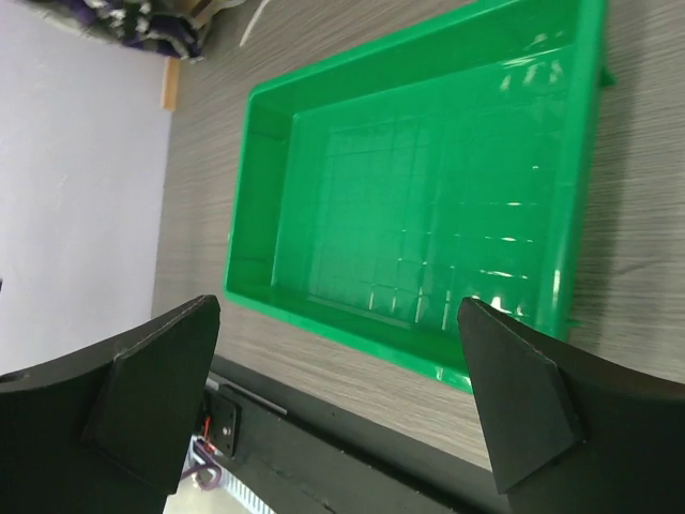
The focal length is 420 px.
Would the surface at column 527, row 470 be farther from the viewpoint than the surface at column 274, row 31? Write 1 for yes and 0 for no. Answer: 0
How far from the camera would you say the surface at column 498, row 72 is? Answer: From the viewpoint of this photo, the surface at column 498, row 72 is 316mm away.
how about the surface at column 226, row 429, is it farther than 230mm from the camera
Write 1 for yes and 0 for no. Answer: 1
I want to know how far the surface at column 136, row 228 is from the camera. Answer: From where the picture was taken, the surface at column 136, row 228 is about 829mm away.
Need depth of the surface at column 151, row 19 from the camera. Answer: The distance between the camera and the surface at column 151, row 19 comes out to 599mm.
distance camera the surface at column 48, row 449 Answer: In camera coordinates, the surface at column 48, row 449 has a depth of 65mm.
Find the real distance, not the image one, between the surface at column 151, row 19 and the surface at column 498, row 72. Answer: A string stretched from the surface at column 151, row 19 to the surface at column 498, row 72 would measure 527mm.
Compute the norm of the vector from the surface at column 527, row 470 to the surface at column 274, row 31. Answer: The surface at column 527, row 470 and the surface at column 274, row 31 sit about 614mm from each other.
